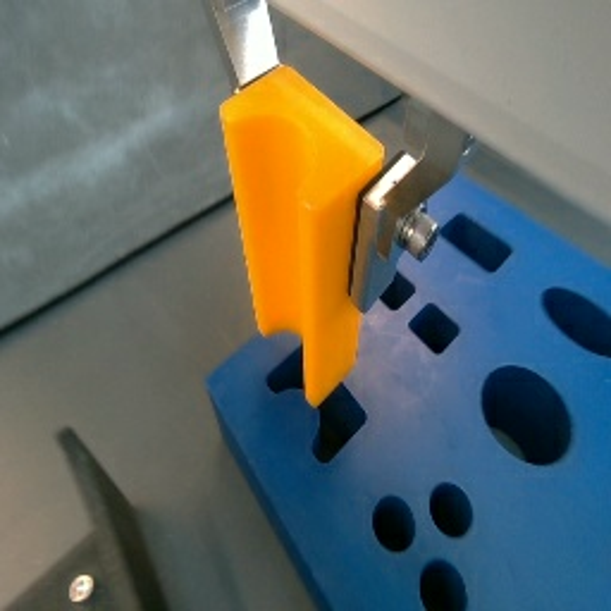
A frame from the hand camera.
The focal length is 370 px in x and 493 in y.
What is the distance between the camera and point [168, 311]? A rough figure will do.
Point [168, 311] sits about 12 inches away.
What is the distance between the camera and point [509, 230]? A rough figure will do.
Point [509, 230] sits about 10 inches away.
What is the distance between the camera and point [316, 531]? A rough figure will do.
Point [316, 531] sits about 6 inches away.
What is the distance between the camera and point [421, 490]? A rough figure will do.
Point [421, 490] sits about 7 inches away.
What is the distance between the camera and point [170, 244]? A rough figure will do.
Point [170, 244] sits about 14 inches away.
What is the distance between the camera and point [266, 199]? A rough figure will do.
Point [266, 199] sits about 6 inches away.
